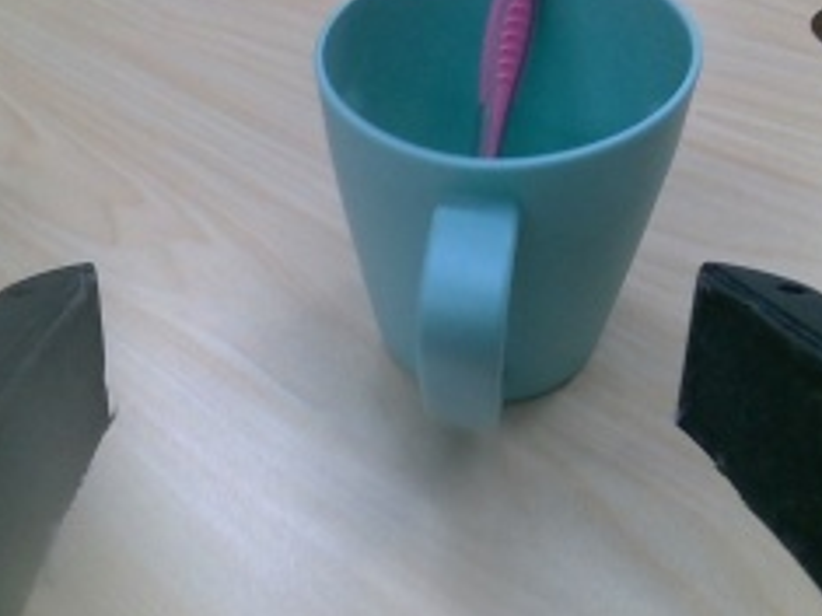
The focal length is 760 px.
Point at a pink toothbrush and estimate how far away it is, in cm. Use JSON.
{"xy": [512, 5], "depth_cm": 20.0}
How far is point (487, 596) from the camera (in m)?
0.189
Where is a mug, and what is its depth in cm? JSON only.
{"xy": [498, 239], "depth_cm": 14.8}
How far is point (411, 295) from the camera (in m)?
0.193
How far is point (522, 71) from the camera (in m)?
0.206
